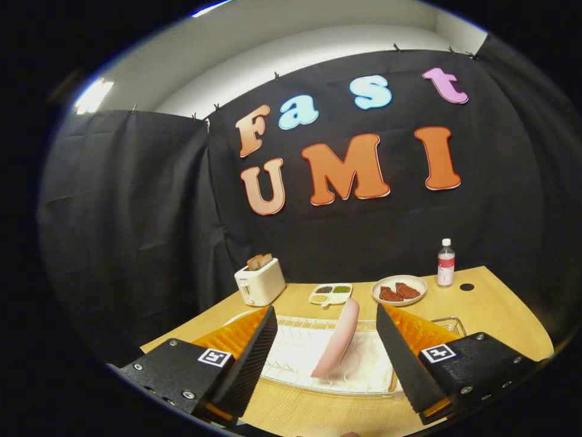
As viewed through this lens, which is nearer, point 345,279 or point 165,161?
point 345,279

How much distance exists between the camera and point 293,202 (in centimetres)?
90.8

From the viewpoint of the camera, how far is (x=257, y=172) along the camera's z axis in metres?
0.98

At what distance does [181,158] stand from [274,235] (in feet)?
2.49

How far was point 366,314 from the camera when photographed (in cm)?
48.7

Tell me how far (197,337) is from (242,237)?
0.69 m

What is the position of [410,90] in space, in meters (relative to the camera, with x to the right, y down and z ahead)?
(0.481, -0.663, 0.573)

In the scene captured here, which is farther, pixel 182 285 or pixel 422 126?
pixel 182 285

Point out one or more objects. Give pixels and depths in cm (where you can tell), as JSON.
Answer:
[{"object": "white toaster", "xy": [260, 282], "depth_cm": 65.7}, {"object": "capped bottle", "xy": [445, 262], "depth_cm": 47.0}, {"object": "round dish", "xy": [399, 289], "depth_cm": 54.7}, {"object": "small dark disc", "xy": [466, 287], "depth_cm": 41.6}, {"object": "white wire dish rack", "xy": [299, 358]}, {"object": "pink plate", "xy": [337, 337]}]

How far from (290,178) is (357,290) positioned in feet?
2.04

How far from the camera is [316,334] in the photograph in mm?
436

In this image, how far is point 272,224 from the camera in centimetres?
98.4

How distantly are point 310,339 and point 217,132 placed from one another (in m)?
1.32

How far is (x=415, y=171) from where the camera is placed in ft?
2.08

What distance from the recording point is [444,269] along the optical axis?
0.47 m

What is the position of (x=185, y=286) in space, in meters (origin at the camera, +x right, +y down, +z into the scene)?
(-0.577, 0.398, 0.894)

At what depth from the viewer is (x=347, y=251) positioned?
81.1cm

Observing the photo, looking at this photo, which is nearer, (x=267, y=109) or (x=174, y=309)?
(x=174, y=309)
